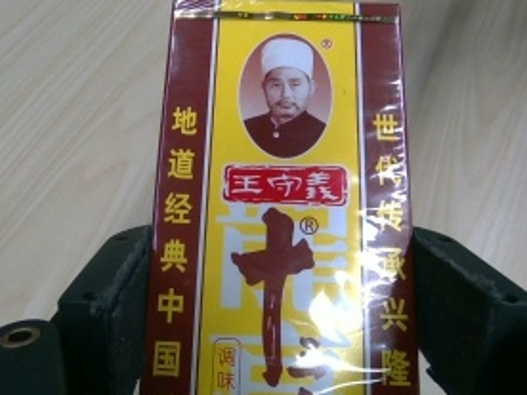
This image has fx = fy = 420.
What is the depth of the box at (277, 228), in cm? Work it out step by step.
Real size ≈ 5.2 cm
Opposite edges: (153, 228), (411, 228)
Size in pixels = 411 − 153 = 258 px
Depth = focal length × real size / size in pixels = 420 × 5.2 / 258 = 8.5 cm
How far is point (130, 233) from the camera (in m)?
0.086
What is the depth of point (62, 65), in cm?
25.6
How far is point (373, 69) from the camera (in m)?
0.090
